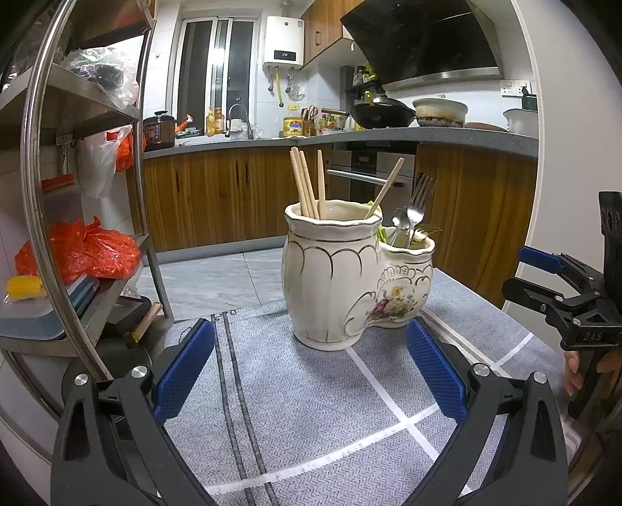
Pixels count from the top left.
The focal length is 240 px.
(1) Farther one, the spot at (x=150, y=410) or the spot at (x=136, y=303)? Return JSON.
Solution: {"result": "spot at (x=136, y=303)"}
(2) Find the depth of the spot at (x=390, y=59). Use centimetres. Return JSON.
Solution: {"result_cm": 102.2}
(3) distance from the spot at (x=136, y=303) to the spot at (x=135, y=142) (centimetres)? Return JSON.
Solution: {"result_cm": 54.8}
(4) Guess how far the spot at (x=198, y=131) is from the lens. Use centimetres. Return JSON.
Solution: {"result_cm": 172.6}
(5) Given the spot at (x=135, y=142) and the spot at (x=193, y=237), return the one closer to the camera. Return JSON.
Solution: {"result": "spot at (x=135, y=142)"}
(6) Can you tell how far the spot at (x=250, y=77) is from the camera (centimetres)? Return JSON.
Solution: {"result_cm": 172.8}
